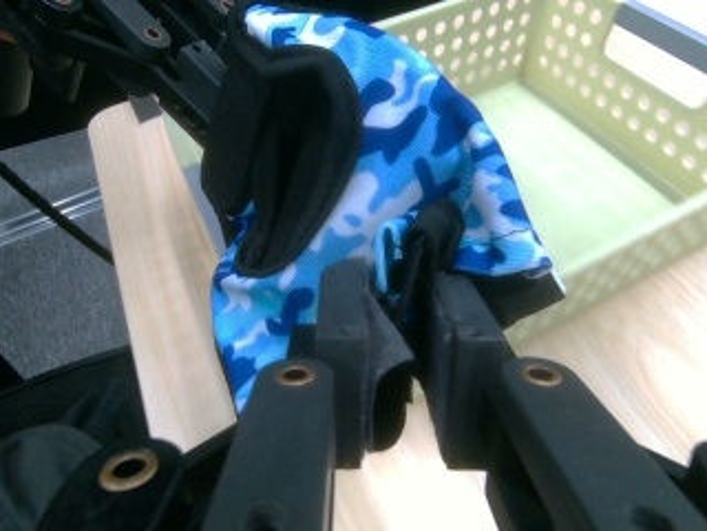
[INFO] pixel 641,144 vs pixel 445,264 nearer: pixel 445,264
[INFO] nearest pick (pixel 47,178, pixel 151,47): pixel 151,47
[INFO] pixel 283,151 compared to pixel 542,240, nearer: pixel 283,151
[INFO] measured depth of pixel 1,76 (m): 0.194
[INFO] Distance (pixel 542,240, pixel 641,144) (m): 0.105
